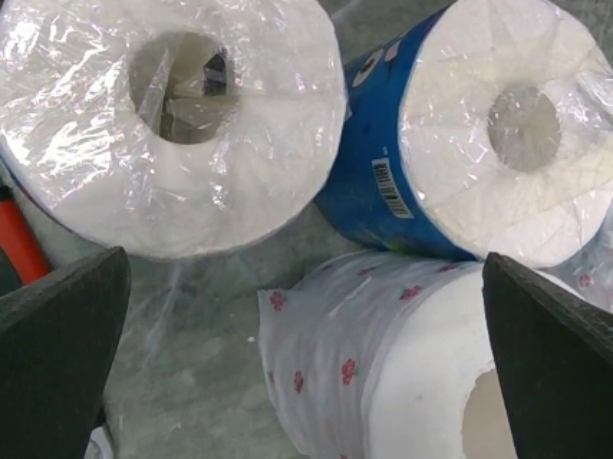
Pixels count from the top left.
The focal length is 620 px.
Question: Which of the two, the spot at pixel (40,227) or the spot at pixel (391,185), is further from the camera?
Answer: the spot at pixel (40,227)

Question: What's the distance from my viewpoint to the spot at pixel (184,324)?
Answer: 29.4 cm

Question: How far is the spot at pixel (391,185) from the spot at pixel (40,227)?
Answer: 15.2 cm

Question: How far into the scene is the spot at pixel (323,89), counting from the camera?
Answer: 20.3 cm

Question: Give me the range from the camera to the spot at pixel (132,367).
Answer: 28.7 cm

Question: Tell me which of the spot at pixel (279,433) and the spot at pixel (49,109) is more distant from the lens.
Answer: the spot at pixel (279,433)

